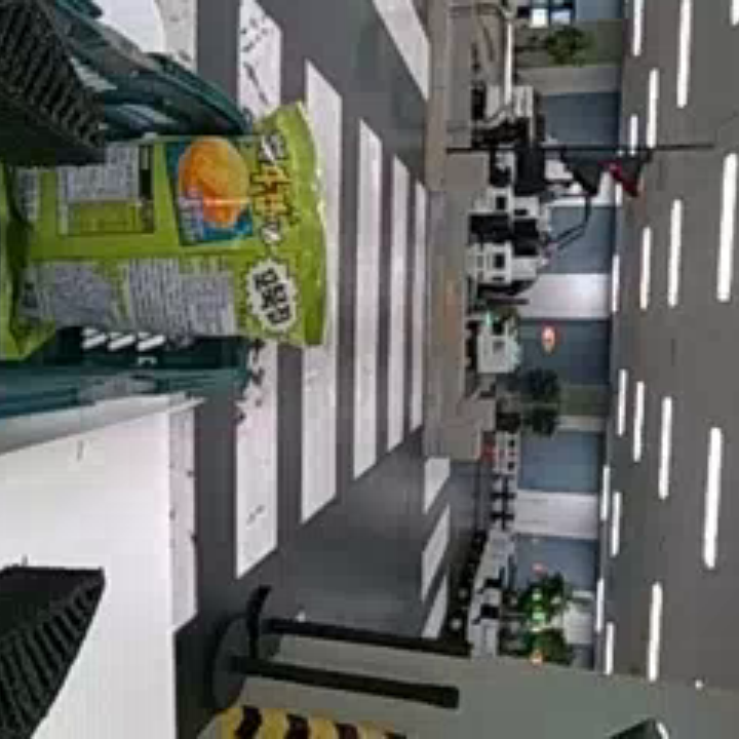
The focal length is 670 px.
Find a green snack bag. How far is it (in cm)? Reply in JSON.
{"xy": [164, 241], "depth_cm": 44.1}
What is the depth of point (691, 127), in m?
7.416
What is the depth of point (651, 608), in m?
8.577
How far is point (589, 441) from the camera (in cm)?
1475.9
